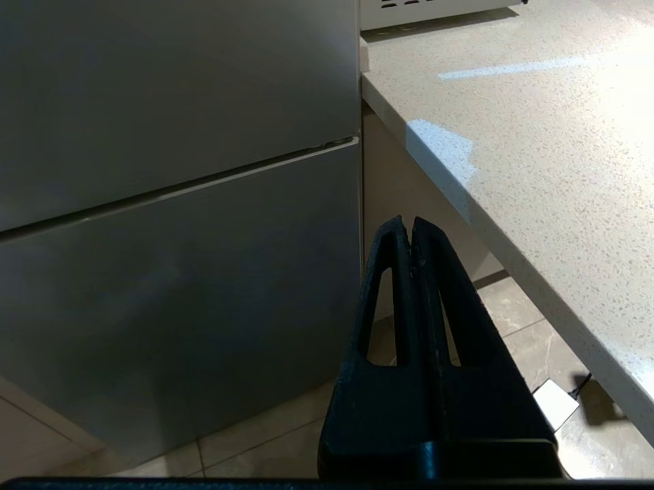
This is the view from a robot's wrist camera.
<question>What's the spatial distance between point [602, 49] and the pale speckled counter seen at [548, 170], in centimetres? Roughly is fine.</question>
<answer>35</answer>
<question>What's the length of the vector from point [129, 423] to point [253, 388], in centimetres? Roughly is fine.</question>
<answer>25</answer>
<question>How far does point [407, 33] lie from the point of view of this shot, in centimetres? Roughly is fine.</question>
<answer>74</answer>
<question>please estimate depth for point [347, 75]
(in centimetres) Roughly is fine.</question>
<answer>56</answer>
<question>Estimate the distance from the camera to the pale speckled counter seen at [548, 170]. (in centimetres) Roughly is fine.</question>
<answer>50</answer>
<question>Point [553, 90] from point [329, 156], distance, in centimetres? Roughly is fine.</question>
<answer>34</answer>
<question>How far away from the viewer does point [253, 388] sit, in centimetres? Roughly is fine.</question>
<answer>104</answer>
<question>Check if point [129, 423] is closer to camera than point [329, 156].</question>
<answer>No.</answer>
